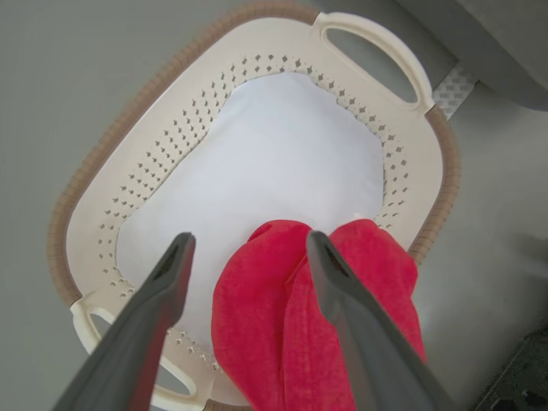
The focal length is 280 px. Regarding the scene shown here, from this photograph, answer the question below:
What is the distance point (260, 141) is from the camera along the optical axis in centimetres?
32.3

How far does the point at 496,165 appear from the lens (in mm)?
435

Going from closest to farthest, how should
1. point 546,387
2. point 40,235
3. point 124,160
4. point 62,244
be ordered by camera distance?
1. point 62,244
2. point 124,160
3. point 546,387
4. point 40,235

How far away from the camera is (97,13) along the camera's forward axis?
0.369m

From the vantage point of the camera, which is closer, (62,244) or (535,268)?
(62,244)

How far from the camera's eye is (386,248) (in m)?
0.188

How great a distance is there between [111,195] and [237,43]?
0.580 ft

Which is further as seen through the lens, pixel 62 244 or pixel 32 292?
pixel 32 292

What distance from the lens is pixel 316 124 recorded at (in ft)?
1.029

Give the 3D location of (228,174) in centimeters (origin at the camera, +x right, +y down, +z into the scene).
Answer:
(-5.2, -3.5, 31.7)

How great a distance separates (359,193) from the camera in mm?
313

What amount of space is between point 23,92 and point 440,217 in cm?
50.3

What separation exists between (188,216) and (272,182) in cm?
10.1

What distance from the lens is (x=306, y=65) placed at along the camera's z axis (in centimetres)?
27.3

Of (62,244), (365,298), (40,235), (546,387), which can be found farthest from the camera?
(40,235)

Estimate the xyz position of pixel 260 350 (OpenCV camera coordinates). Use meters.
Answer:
(-0.010, 0.108, 0.202)

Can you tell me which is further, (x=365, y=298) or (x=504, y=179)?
(x=504, y=179)

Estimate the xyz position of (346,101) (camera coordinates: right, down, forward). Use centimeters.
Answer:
(7.0, -10.0, 28.1)

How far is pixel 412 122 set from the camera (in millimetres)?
247

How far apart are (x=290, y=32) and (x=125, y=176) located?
0.194 m

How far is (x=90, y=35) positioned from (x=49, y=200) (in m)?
0.236

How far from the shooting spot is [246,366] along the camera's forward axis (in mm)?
198

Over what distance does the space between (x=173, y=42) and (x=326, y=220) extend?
0.318 meters
